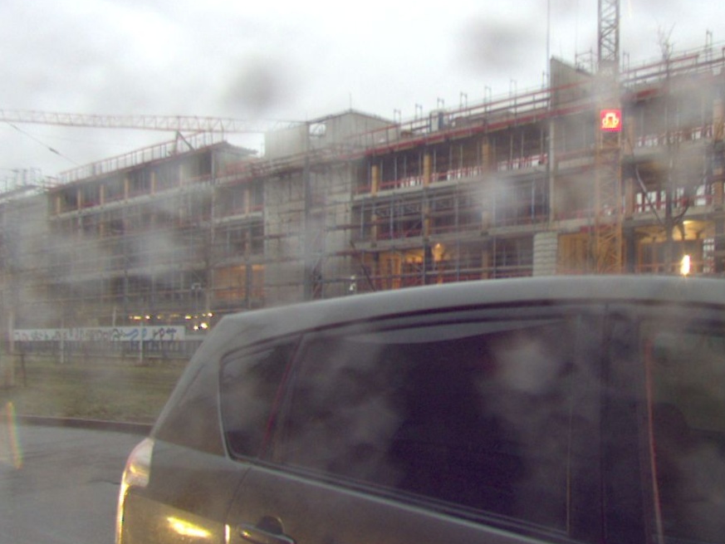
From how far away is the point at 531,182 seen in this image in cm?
5425

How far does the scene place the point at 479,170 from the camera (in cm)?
5748

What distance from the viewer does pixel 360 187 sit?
221ft

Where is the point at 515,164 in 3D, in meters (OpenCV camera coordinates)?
(10.33, -6.94, 55.29)

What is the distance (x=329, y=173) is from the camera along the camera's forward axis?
68.4 m

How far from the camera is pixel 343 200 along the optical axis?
67.0 m

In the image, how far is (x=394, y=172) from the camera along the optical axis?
69.8 meters

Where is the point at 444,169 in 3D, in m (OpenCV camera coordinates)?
(6.68, -7.89, 65.89)

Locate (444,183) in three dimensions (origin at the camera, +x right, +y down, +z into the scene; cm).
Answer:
(603, -609, 5953)

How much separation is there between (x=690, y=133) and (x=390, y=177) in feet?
198

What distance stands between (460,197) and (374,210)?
7637 millimetres

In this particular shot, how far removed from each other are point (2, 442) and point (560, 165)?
4526cm

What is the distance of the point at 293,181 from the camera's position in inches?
2824

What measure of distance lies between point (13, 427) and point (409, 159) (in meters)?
53.2

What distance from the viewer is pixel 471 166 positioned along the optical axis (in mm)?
67095

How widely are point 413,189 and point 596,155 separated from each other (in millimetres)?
17677

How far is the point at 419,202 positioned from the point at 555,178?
41.1 ft

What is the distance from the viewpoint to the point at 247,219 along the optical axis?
76.2 m
